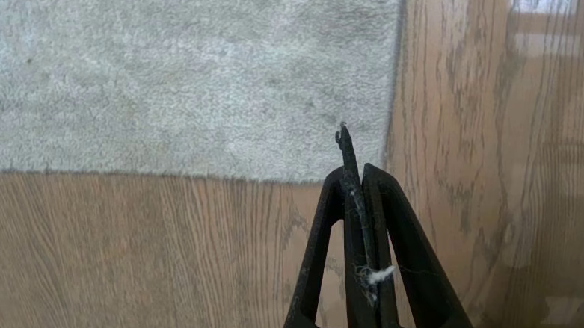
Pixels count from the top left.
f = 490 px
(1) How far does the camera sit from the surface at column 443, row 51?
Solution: 44.5 cm, roughly.
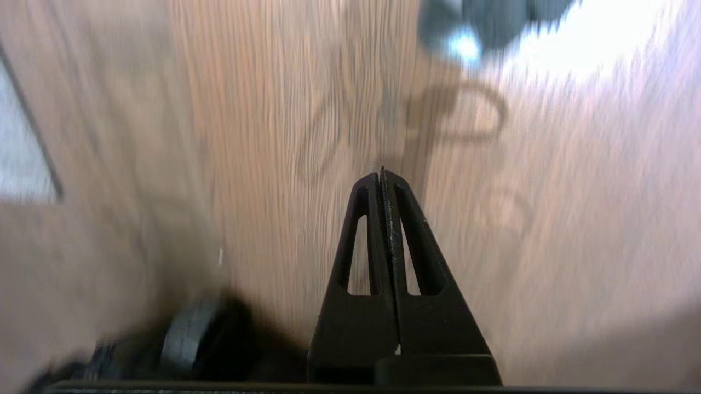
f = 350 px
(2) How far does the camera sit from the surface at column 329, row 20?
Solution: 33.3 cm, roughly.
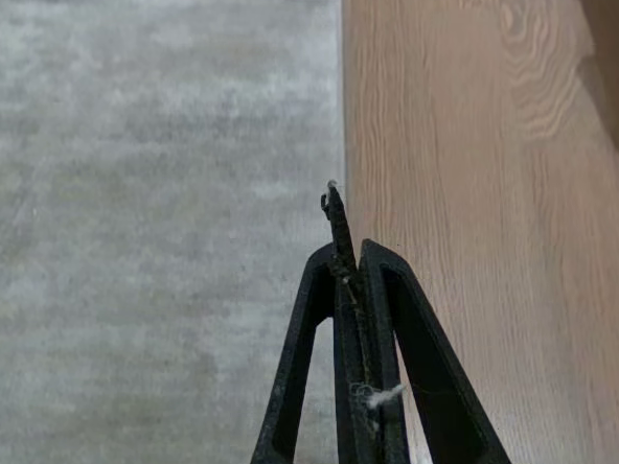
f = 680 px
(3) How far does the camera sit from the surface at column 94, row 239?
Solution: 90.5 cm, roughly.
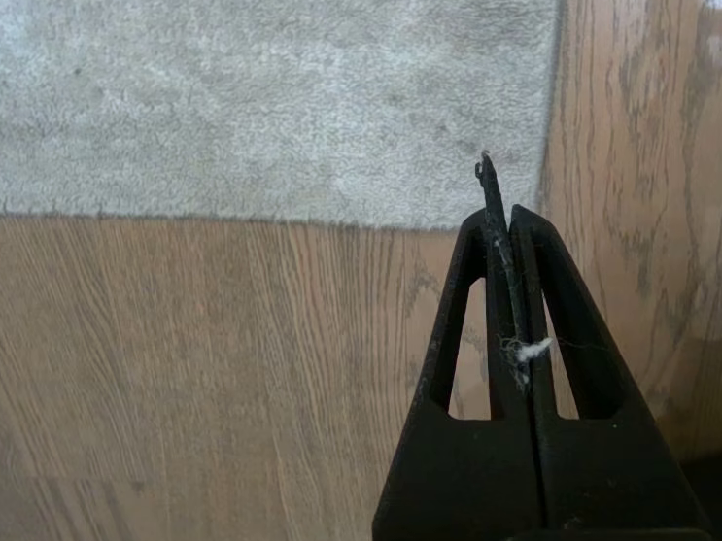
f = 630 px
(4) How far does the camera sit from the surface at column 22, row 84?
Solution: 49.6 cm, roughly.
